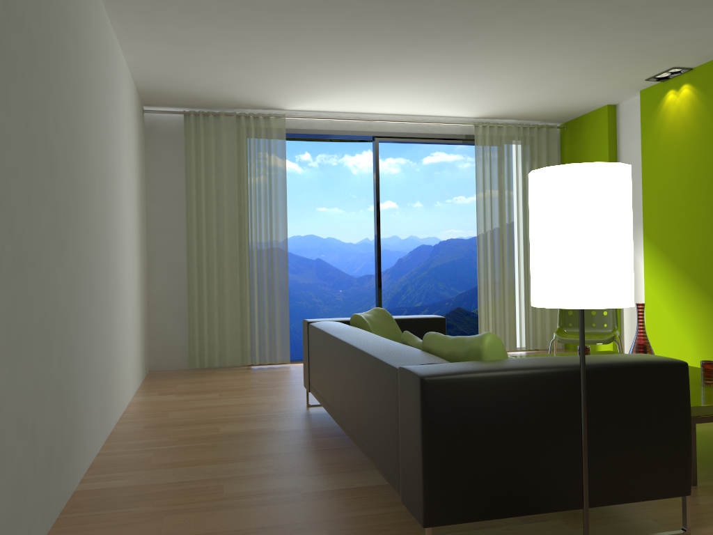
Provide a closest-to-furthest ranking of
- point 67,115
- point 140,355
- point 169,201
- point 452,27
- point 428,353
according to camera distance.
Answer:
point 428,353 → point 67,115 → point 452,27 → point 140,355 → point 169,201

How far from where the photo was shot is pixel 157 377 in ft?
18.9

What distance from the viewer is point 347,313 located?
1299cm

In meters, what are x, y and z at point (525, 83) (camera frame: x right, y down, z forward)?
(1.54, -1.67, 5.62)

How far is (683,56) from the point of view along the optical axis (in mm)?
4975

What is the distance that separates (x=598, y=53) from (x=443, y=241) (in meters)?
8.20

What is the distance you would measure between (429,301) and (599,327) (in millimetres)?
7962

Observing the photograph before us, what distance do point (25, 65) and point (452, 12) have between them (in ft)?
9.05

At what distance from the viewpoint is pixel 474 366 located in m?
2.08

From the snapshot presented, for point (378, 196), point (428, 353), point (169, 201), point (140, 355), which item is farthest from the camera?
point (378, 196)

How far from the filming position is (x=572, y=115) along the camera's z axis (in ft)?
22.4

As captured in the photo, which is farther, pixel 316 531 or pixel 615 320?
pixel 615 320

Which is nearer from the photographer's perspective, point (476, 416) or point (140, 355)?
point (476, 416)

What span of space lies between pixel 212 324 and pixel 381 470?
4082mm

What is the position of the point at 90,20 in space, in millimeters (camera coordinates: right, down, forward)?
(-1451, -1345, 3363)

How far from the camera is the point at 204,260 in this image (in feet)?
20.3

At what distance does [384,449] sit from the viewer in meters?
2.41

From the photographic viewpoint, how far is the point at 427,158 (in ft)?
42.7

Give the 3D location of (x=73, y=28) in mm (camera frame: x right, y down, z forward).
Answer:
(-1345, -1133, 2933)

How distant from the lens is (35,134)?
7.37ft

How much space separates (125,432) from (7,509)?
198 cm

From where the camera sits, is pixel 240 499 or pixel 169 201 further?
pixel 169 201

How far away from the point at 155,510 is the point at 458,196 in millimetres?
11080
